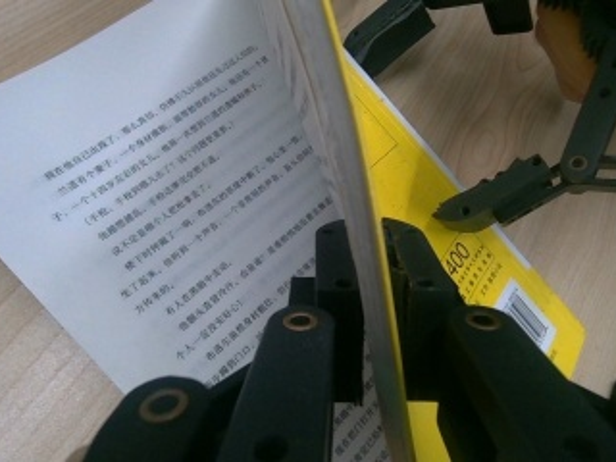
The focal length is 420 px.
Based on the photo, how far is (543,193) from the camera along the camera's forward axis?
14.7 cm

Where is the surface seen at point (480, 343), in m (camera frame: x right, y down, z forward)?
(0.026, 0.017, 0.062)

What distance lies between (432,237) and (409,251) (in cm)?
8.6

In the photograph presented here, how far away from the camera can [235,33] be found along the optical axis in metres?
0.188

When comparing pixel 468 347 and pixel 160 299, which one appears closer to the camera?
pixel 468 347

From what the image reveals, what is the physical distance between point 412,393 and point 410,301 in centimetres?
1.7

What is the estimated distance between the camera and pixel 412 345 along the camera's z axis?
0.074 metres

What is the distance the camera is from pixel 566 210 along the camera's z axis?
0.219 m

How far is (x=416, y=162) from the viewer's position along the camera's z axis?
0.176 m

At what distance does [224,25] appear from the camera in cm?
18.8

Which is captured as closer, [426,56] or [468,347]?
[468,347]

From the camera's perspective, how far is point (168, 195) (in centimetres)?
16.1

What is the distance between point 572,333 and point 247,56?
0.653 feet

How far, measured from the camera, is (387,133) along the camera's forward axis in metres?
0.175

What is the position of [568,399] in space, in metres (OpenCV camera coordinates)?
(0.032, 0.021, 0.050)

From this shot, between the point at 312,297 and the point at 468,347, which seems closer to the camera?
the point at 468,347

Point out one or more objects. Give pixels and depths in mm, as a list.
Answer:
- yellow cover (414, 162): 176 mm
- printed white page (153, 193): 160 mm

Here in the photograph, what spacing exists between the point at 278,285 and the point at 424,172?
0.260ft
